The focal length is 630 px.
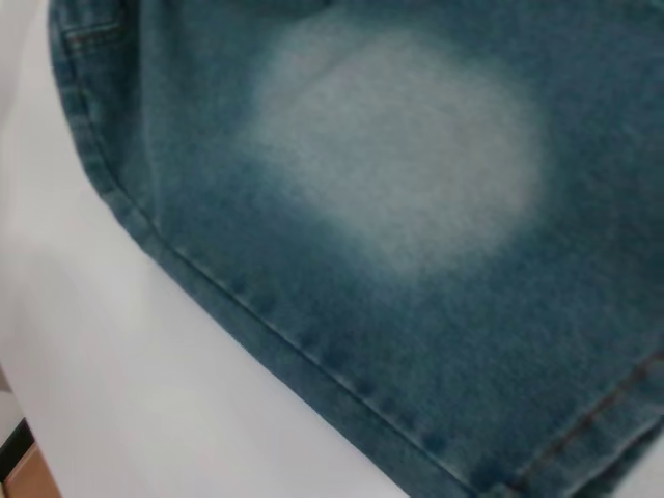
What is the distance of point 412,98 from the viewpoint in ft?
0.926

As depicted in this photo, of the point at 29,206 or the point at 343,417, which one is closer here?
the point at 343,417

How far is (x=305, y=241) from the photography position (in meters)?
0.282

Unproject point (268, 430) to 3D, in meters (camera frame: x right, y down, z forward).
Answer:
(-0.029, 0.072, 0.254)

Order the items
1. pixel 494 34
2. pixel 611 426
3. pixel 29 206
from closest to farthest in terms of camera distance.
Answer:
pixel 611 426 → pixel 494 34 → pixel 29 206

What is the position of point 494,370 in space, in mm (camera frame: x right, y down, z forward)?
(54, 42, 218)

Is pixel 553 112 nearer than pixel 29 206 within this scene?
Yes

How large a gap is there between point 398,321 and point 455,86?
106mm

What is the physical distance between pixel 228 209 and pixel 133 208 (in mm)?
71

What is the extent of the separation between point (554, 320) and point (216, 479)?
0.148 meters

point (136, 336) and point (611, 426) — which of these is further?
point (136, 336)

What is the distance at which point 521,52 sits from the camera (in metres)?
0.262

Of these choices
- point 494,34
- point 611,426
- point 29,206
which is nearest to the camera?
point 611,426

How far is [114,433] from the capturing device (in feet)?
0.970

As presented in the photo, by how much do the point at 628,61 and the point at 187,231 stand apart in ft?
0.698

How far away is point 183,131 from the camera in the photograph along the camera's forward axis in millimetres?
353

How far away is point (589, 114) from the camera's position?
0.776 ft

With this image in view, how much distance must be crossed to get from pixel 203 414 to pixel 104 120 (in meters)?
0.210

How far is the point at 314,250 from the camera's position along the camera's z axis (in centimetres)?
27.7

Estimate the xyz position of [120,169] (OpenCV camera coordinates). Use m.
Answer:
(-0.128, -0.048, 0.371)

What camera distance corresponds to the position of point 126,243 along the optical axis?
13.53 inches

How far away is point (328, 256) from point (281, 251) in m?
0.026

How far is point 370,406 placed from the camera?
23.6cm
